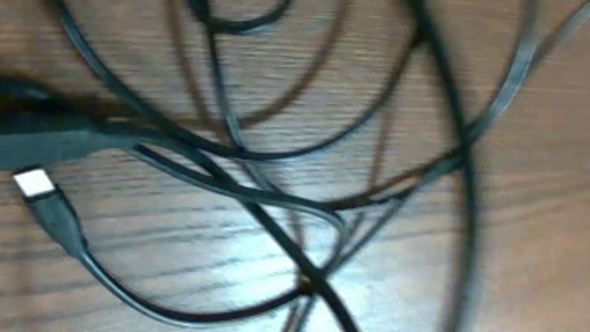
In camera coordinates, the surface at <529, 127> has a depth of 26 cm.
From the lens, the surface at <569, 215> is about 32 cm away.
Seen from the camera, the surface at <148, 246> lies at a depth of 16 cm.
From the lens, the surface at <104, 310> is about 16 cm away.
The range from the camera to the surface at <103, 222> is 15 cm.
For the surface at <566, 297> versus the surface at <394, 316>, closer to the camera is the surface at <394, 316>.
